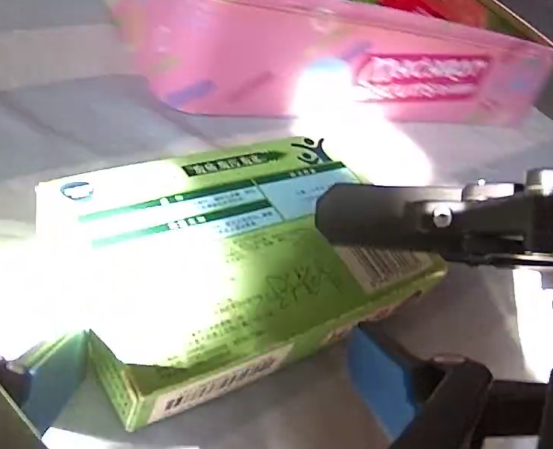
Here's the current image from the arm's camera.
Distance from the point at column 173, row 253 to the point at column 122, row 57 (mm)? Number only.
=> 181
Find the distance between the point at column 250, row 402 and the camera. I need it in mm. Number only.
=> 170
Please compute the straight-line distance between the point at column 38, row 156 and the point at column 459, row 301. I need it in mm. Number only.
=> 189
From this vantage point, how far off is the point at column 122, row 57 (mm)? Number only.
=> 291
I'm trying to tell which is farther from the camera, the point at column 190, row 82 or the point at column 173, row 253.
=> point at column 190, row 82
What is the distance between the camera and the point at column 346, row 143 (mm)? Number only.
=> 295
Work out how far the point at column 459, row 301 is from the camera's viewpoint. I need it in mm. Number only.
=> 240
